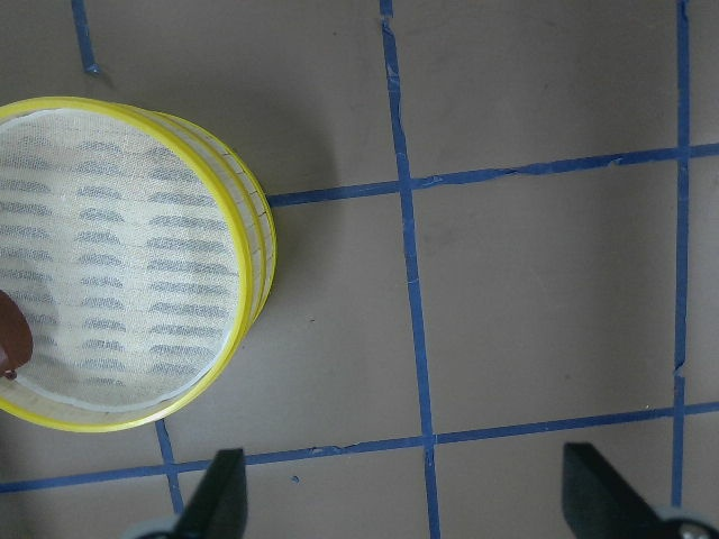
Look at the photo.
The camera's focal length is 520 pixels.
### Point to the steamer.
[253, 241]

